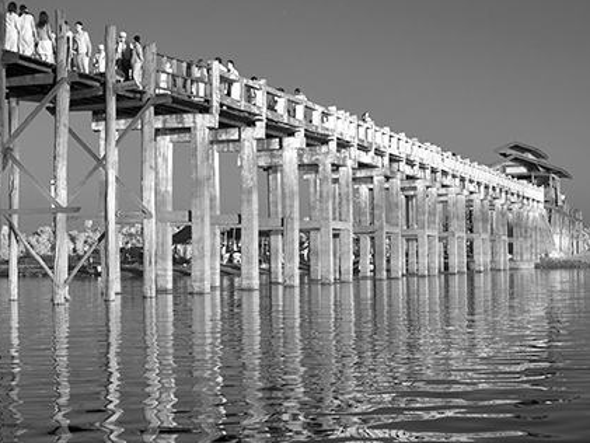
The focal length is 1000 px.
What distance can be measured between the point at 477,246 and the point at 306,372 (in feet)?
157

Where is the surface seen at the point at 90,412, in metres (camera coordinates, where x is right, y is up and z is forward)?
(-1.66, -1.55, 8.10)

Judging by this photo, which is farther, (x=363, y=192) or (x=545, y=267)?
(x=545, y=267)

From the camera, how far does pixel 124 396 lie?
9105 millimetres

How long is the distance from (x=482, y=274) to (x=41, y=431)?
1950 inches

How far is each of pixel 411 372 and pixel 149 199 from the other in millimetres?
18140

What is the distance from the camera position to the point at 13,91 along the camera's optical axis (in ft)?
84.6

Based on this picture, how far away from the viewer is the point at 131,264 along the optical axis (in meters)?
58.2

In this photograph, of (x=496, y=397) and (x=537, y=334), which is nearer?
(x=496, y=397)

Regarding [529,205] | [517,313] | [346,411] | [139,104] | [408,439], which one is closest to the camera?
[408,439]

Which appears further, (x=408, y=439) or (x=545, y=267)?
(x=545, y=267)

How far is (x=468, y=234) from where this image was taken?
57.2 metres

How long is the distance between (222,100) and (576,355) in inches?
712

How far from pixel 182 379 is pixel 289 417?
107 inches

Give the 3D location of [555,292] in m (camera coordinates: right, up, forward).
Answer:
(8.96, -2.44, 34.60)

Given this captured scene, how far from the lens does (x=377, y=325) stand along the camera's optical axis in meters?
17.9

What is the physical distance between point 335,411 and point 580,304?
62.4 ft

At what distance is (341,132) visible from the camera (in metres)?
35.9

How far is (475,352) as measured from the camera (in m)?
13.3

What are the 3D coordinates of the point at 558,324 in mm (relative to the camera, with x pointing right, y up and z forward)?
(4889, -1913, 18673)

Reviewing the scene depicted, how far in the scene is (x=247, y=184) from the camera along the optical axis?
3105 centimetres

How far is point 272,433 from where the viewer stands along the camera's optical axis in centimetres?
702

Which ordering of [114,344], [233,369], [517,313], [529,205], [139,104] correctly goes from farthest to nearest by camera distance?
[529,205] → [139,104] → [517,313] → [114,344] → [233,369]
